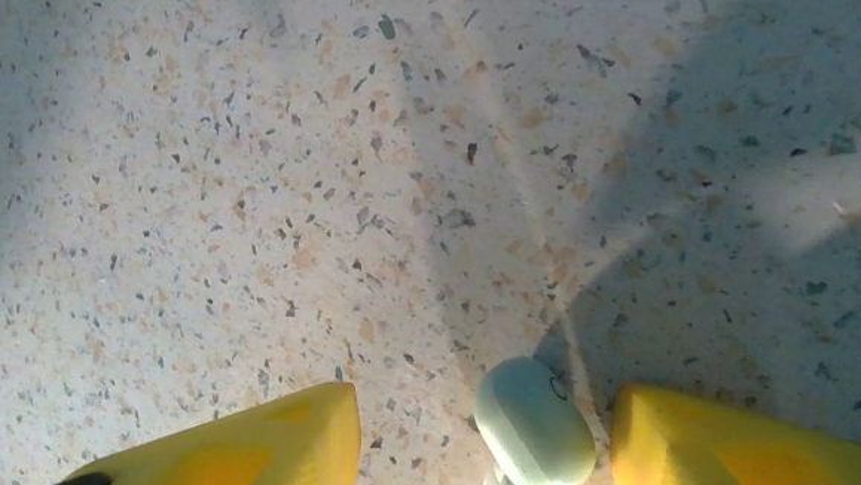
Input: Distance, please: fingertips to the matching tiny plastic earbud. A rough figure will do.
Output: 1 centimeter
